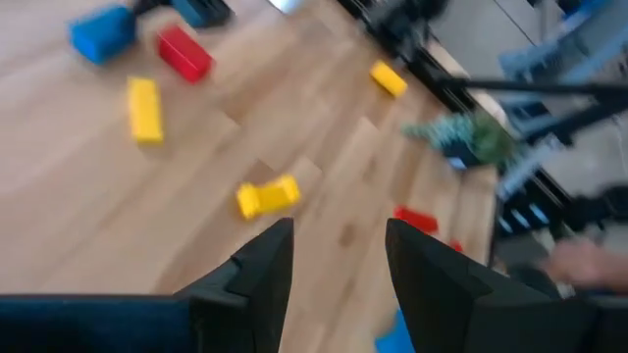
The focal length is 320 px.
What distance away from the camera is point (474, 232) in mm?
560

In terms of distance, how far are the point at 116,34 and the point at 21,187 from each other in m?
0.17

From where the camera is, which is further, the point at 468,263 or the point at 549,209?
the point at 549,209

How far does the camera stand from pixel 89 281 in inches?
10.43

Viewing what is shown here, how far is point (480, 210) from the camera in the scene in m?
0.59

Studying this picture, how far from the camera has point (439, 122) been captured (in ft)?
1.93

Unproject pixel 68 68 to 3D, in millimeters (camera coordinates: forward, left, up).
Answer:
(319, 252, 113)

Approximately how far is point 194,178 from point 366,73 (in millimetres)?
376

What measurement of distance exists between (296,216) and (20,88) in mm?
298

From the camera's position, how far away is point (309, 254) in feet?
1.25

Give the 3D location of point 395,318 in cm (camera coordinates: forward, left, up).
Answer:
(40.5, -10.2, -17.7)

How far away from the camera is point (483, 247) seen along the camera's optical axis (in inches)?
21.93

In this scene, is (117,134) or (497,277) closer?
(497,277)

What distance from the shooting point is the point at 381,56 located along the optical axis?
0.62m

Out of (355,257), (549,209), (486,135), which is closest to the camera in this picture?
(355,257)

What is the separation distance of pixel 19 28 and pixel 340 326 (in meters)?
0.45

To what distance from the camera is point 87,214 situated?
0.28 meters
